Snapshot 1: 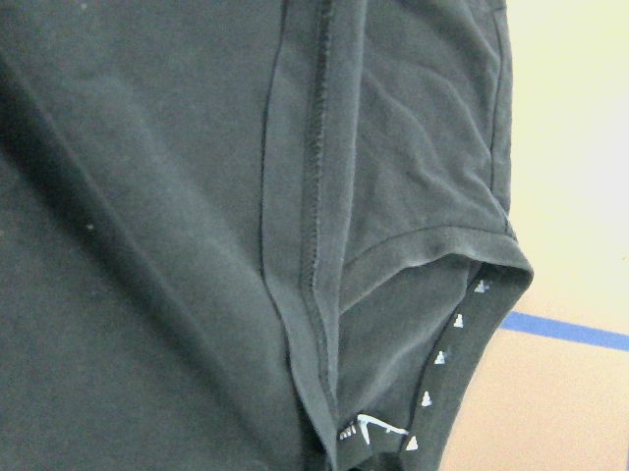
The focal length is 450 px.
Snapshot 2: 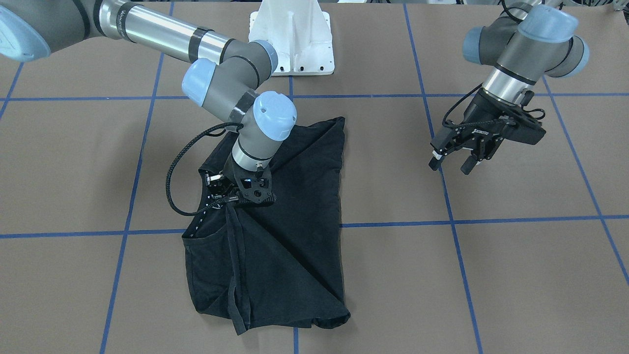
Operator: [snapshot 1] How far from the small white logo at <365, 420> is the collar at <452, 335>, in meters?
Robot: 0.060 metres
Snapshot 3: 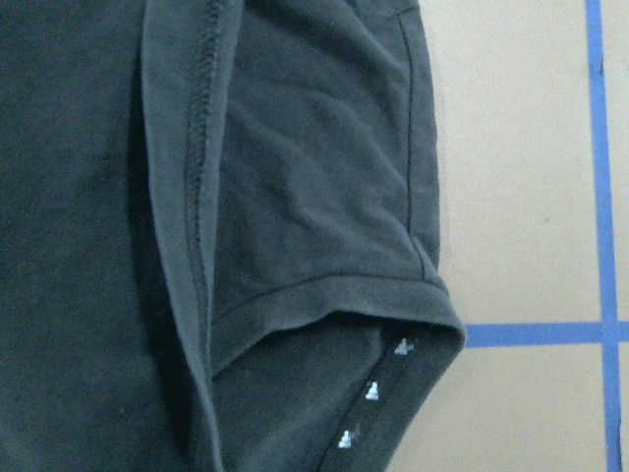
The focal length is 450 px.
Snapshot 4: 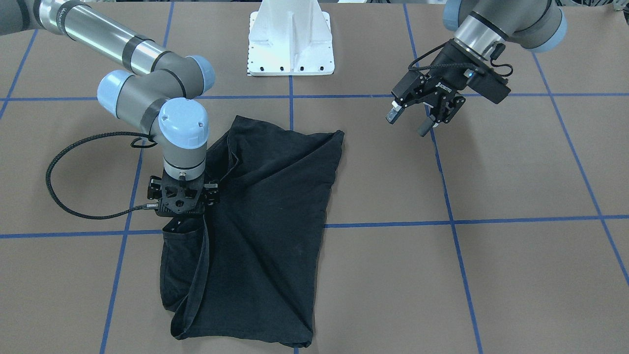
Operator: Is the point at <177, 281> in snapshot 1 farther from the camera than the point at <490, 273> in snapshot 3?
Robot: no
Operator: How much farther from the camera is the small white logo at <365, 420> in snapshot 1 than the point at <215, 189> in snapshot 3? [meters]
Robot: 0.027 metres
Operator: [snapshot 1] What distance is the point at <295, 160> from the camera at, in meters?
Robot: 0.179 metres
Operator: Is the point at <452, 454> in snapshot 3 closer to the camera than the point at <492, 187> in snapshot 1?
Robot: yes
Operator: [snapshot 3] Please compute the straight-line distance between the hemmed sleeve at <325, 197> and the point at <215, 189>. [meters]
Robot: 0.042 metres
